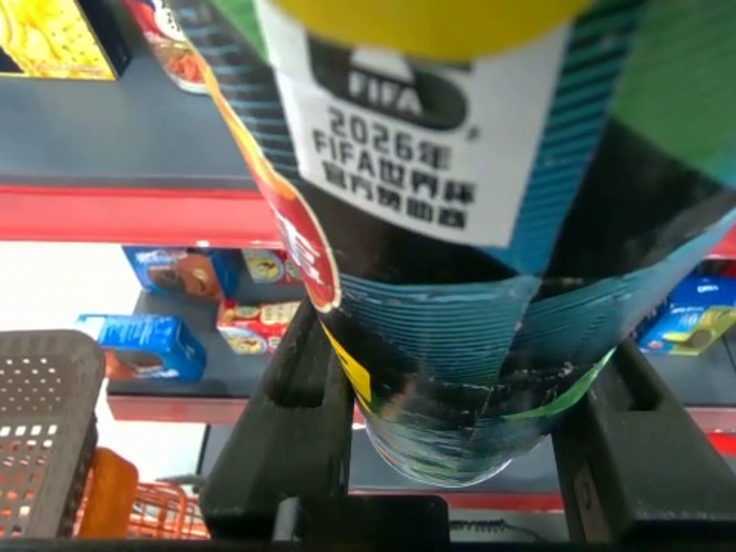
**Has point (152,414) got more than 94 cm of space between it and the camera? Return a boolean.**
False

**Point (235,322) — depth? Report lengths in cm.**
Maybe 64.0 cm.

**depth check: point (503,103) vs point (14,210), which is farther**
My answer is point (14,210).

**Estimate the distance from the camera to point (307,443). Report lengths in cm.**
It's 7.6 cm away.

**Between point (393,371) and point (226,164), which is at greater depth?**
The more distant is point (226,164).

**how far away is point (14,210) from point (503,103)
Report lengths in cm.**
~37.7 cm

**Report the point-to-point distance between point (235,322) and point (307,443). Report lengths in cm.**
My estimate is 58.6 cm.

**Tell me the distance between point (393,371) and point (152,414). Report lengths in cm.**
Straight line: 70.5 cm.

